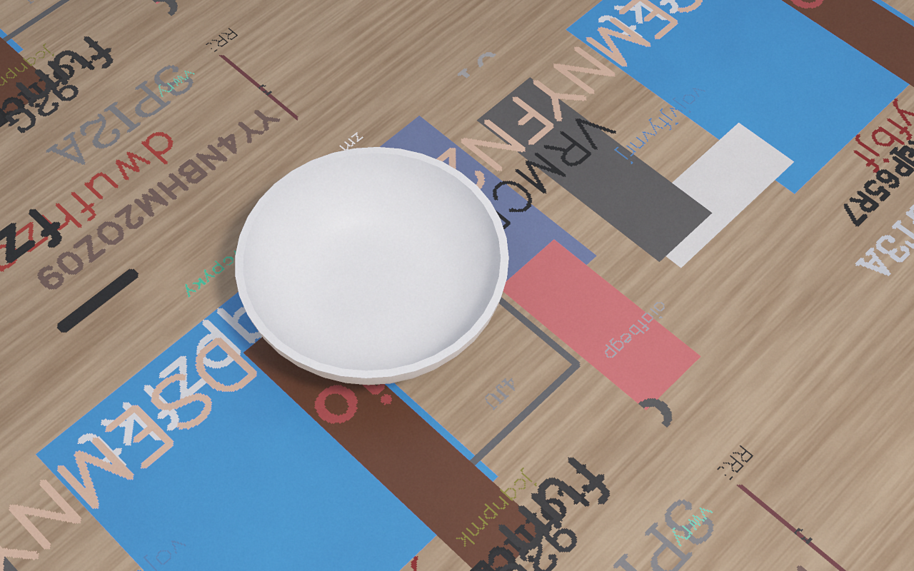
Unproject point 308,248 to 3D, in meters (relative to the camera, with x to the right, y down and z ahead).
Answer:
(-0.059, -0.015, 0.548)

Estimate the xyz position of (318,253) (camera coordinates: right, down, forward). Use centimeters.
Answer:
(-5.5, -1.3, 54.9)

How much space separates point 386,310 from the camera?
0.537 m

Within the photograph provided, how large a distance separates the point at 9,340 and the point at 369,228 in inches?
5.77

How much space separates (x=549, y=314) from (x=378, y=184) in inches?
3.39

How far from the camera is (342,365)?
0.518 m

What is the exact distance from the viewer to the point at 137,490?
50.2 cm

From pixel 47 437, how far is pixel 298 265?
0.376ft

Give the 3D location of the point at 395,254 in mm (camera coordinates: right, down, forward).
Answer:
(-24, -12, 550)

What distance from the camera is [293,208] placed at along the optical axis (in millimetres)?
544

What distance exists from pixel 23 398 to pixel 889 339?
1.089 feet

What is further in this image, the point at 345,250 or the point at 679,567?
the point at 345,250

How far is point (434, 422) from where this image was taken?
1.694ft

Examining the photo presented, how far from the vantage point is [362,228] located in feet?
1.821

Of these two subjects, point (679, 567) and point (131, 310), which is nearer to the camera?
point (679, 567)

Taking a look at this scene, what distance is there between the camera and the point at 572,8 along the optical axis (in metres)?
0.624

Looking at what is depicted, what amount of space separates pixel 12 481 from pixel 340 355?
0.128 meters

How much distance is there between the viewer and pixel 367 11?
0.623 meters

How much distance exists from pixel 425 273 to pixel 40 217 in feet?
0.527

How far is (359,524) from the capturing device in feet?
1.625
